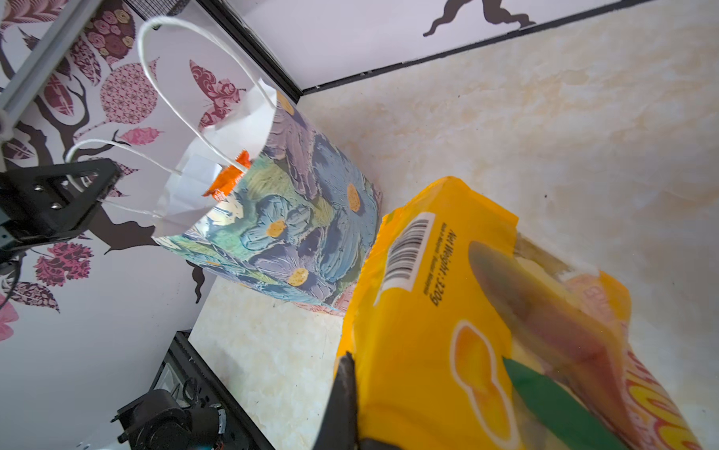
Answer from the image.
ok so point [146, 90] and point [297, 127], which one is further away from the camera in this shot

Point [146, 90] is farther.

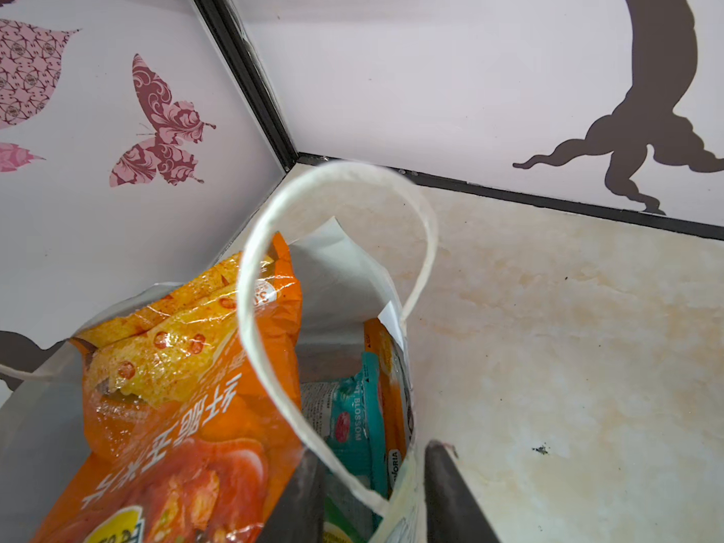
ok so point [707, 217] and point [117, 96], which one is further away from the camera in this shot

Point [117, 96] is farther.

